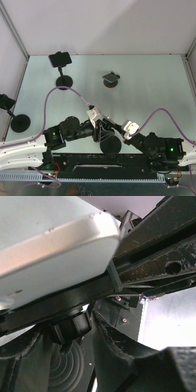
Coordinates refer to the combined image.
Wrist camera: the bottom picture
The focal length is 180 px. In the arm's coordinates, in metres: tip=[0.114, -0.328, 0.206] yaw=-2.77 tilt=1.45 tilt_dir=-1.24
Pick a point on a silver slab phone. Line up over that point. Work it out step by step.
Silver slab phone: at (20, 264)
Where the gripper would land: (70, 314)
Error right in the picture ≈ -0.042 m
Error up in the picture ≈ -0.033 m (measured in the arm's xy plane; from this camera angle, the point appears above the landing spot)
Picture right, in the arm's axes = (cos(yaw), sin(yaw)) = (cos(-2.77), sin(-2.77)) = (-0.932, -0.363)
Picture up, in the arm's axes = (-sin(yaw), cos(yaw)) = (0.363, -0.932)
Move = error right × picture right + error up × picture up = -0.042 × (-0.932, -0.363) + (-0.033) × (0.363, -0.932) = (0.027, 0.046) m
New position = tip + move = (0.114, -0.328) + (0.027, 0.046) = (0.141, -0.282) m
Length of the move = √(0.027² + 0.046²) = 0.053 m
Lined up already (within 0.02 m)? 0.053 ≥ 0.02, so no
